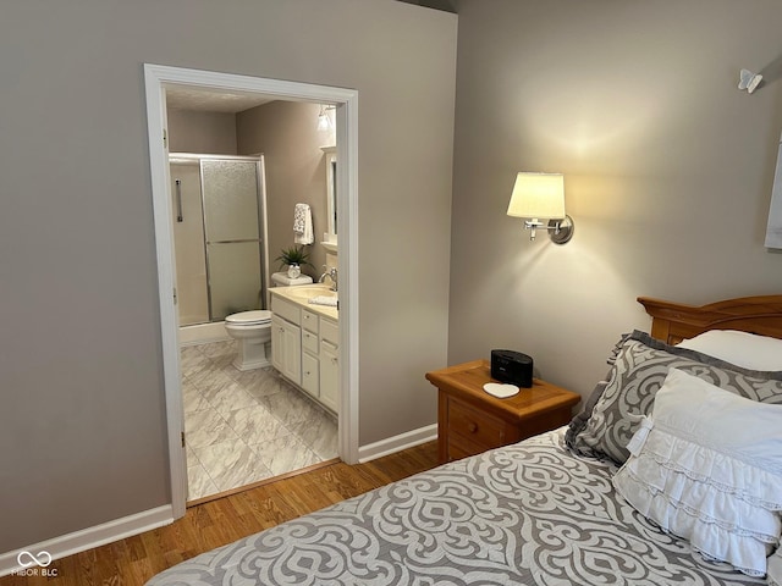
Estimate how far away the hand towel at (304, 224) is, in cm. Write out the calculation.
Endpoints: (301, 202), (304, 245)
Actual size ≈ 39.1 cm
Apparent size = √((304 − 301)² + (245 − 202)²) = 43 px
Focal length ≈ 530 px
Distance = focal length × actual size ÷ apparent size = 530 × 39.1 ÷ 43 = 481.9 cm
